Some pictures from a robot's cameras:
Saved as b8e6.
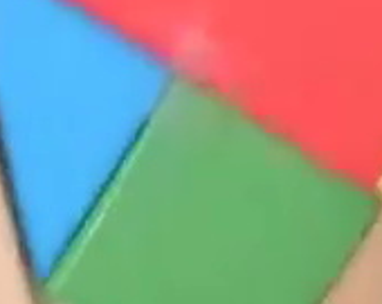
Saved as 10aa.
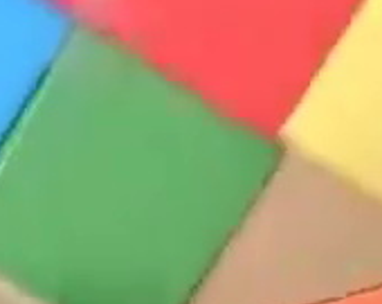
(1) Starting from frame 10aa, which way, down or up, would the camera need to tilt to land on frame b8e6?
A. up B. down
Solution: A
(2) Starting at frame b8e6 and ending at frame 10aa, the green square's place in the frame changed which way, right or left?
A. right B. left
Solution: B
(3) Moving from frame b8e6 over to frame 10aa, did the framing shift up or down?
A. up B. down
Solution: B
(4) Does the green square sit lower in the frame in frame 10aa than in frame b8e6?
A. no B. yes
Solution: A
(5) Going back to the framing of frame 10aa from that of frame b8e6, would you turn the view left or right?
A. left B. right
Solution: B
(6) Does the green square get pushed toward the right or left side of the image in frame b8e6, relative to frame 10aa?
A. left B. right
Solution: B
